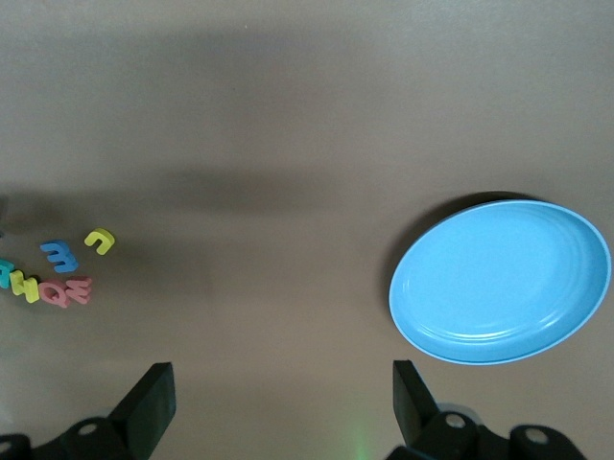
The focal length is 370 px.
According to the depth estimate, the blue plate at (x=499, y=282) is 37 cm from the camera.
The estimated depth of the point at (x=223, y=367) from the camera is 47 cm.
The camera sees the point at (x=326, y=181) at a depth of 33 cm.
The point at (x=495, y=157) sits 31 cm from the camera.
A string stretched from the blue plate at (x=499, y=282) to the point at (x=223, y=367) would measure 34 cm.
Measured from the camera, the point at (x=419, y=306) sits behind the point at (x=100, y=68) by 9 cm.
